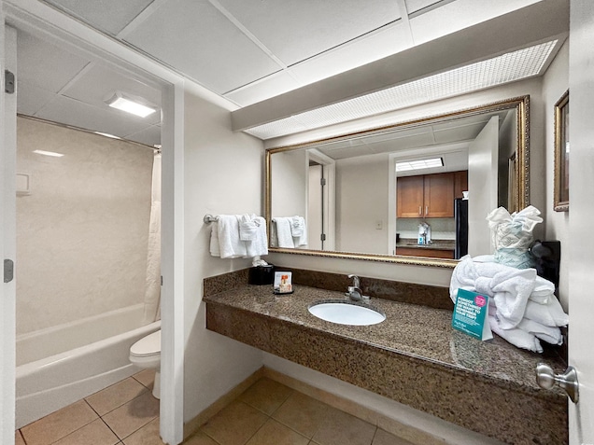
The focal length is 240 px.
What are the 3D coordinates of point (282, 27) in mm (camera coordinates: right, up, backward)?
(-62, 834, -1020)

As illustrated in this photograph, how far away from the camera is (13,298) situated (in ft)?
3.14

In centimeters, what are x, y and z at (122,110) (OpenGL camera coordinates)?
(-128, 82, -175)

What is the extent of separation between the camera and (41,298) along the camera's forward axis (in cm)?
205

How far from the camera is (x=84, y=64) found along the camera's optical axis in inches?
49.0

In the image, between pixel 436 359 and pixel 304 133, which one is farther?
pixel 304 133

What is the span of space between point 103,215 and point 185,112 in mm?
1710

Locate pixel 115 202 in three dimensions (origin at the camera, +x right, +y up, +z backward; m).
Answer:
(-1.89, 0.20, -2.47)

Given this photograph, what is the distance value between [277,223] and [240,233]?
0.40m

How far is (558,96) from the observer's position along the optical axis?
92 cm

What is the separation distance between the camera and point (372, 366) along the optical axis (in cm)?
96

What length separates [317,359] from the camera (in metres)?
1.10

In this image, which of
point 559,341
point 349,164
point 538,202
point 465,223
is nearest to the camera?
point 559,341

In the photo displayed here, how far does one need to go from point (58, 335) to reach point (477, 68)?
3.52 metres

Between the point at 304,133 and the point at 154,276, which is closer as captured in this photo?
the point at 304,133

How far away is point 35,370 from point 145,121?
1.88 metres

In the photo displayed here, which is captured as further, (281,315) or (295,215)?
(295,215)

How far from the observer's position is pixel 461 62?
39.5 inches

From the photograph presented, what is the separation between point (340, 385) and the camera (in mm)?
1630

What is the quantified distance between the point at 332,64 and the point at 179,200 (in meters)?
1.13

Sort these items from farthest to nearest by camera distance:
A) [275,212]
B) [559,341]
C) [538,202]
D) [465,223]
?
[275,212], [465,223], [538,202], [559,341]

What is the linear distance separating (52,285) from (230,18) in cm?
260

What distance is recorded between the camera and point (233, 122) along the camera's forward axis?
169 centimetres
